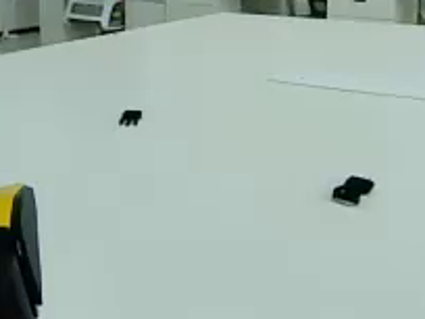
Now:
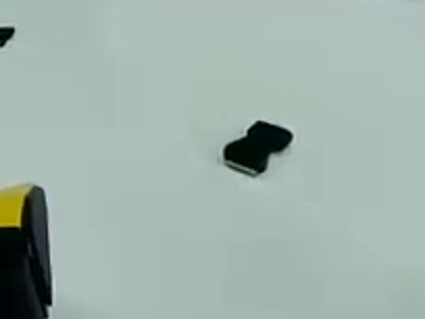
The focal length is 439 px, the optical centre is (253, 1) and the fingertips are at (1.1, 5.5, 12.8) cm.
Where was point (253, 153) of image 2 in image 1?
[350, 193]
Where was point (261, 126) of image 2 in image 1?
[353, 179]
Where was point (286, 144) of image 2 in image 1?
[370, 189]
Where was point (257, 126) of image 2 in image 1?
[350, 179]
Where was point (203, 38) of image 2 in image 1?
[294, 126]
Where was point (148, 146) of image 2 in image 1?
[273, 193]
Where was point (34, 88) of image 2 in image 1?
[173, 156]
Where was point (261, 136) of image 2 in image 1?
[354, 185]
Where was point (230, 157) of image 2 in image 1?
[336, 195]
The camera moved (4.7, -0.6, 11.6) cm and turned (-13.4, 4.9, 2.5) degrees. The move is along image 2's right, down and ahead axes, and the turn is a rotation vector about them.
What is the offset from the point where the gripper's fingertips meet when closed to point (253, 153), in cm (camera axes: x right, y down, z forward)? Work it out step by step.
In image 1: (350, 193)
Lens distortion: too large to triangulate
Depth ≈ 19.0 cm
Right of the camera ≈ 0.0 cm
Down from the camera ≈ 6.9 cm
From the fingertips = (right, down, depth) - fingertips = (0.0, 6.9, 19.0) - (1.1, 5.5, 12.8) = (-1.1, 1.4, 6.2) cm
Would the fingertips close on that exact spot? no
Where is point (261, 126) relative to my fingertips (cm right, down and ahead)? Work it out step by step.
In image 1: (353, 179)
Lens distortion: too large to triangulate
Depth ≈ 21.3 cm
Right of the camera = (x - centre x) * depth / focal length = (261 - 253) * 21.3 / 439 = 0.4 cm
Down from the camera = (y - centre y) * depth / focal length = (126 - 1) * 21.3 / 439 = 6.1 cm
From the fingertips = (right, down, depth) - fingertips = (0.4, 6.1, 21.3) - (1.1, 5.5, 12.8) = (-0.7, 0.6, 8.5) cm
Would the fingertips close on that exact spot? no
